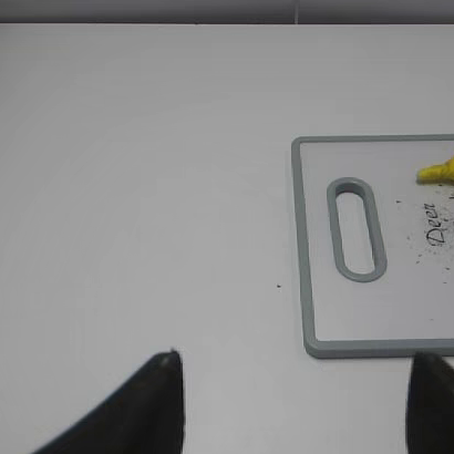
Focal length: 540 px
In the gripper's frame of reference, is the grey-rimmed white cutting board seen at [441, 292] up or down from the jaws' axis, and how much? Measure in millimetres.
Down: 96 millimetres
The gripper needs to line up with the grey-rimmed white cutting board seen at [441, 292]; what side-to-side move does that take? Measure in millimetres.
Right: 109 millimetres
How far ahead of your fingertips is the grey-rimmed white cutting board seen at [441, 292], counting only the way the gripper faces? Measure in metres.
0.260 metres
